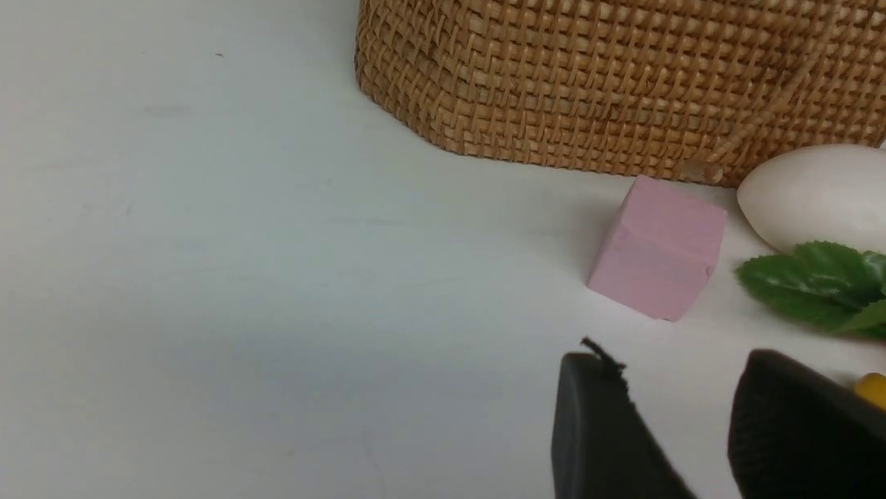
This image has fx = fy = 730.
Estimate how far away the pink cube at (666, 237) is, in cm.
26.2
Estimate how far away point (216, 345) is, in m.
0.224
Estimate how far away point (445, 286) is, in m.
0.257
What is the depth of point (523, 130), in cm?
30.8
